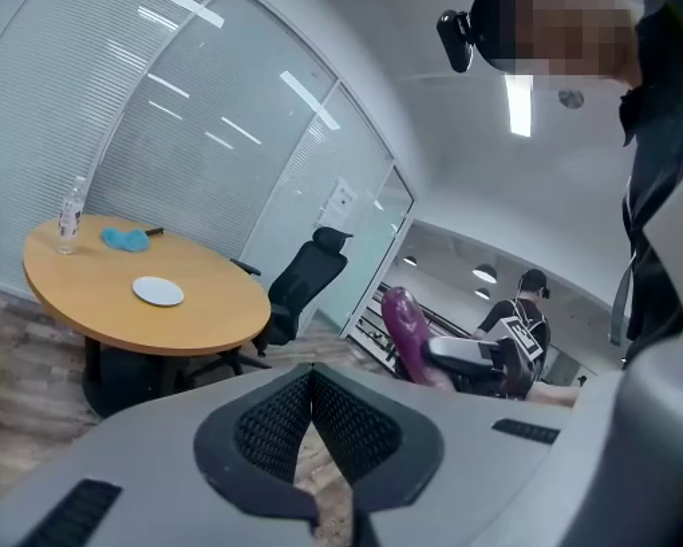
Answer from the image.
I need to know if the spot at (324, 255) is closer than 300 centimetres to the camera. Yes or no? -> Yes
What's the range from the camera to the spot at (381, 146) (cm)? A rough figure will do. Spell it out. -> Two hundred centimetres
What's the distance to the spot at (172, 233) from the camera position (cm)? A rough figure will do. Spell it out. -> Ninety-three centimetres
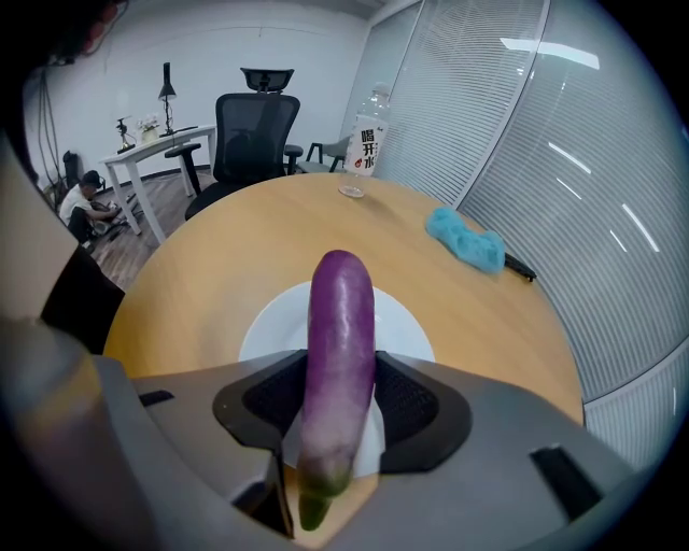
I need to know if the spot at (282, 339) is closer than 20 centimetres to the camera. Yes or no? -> Yes
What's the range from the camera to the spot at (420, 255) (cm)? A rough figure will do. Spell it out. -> Twenty-five centimetres
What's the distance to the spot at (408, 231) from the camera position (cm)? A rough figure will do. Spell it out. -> Thirty centimetres
